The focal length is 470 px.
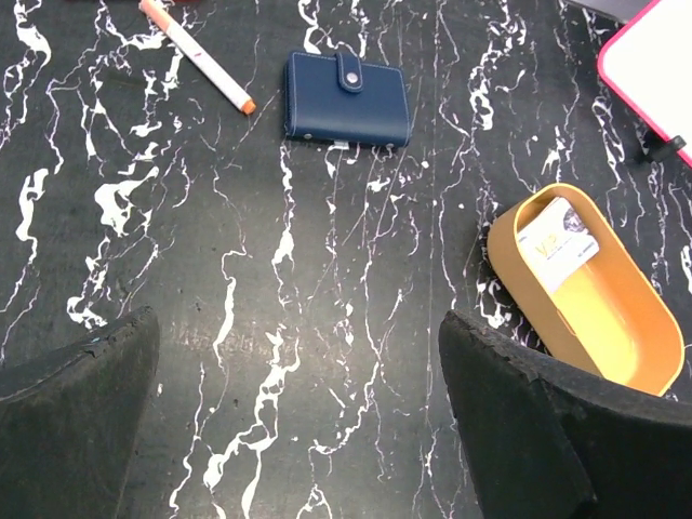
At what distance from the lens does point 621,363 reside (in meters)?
0.437

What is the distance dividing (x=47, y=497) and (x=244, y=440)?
241 millimetres

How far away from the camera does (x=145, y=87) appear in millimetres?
346

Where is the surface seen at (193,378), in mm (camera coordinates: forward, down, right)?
(305, 80, -103)

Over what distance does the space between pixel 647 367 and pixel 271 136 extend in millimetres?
380

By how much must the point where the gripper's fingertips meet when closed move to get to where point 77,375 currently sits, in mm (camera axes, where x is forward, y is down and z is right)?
(-57, 5, -40)

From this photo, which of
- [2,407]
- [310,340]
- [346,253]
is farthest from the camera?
[346,253]

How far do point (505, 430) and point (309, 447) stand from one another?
0.245m

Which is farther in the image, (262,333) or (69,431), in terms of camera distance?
(262,333)

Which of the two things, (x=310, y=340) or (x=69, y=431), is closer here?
(x=69, y=431)

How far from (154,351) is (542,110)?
0.476m

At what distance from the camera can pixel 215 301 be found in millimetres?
324

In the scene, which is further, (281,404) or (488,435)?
(281,404)

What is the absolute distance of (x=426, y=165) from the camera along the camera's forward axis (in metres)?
0.424

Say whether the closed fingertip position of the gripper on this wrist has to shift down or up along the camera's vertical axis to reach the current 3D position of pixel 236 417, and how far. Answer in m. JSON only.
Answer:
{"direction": "down", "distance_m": 0.088}

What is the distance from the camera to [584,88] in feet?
1.740

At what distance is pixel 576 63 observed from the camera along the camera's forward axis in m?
0.537

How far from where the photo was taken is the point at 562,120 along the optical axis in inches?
19.84

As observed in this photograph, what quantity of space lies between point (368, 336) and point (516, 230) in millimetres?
145

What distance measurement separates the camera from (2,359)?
266mm

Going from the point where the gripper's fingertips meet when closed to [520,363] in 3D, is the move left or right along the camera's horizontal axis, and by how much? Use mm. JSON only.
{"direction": "right", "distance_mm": 52}

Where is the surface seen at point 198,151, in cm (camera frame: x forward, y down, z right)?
(34.8, -8.2, -11.3)

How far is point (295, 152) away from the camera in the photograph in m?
0.379

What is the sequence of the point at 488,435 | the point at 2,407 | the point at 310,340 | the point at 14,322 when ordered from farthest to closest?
the point at 310,340 → the point at 14,322 → the point at 488,435 → the point at 2,407

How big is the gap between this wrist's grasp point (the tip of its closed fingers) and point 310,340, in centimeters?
19.9

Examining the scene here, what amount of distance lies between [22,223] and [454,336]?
292 mm

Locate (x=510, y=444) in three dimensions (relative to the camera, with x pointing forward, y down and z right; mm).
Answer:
(101, 39, 35)
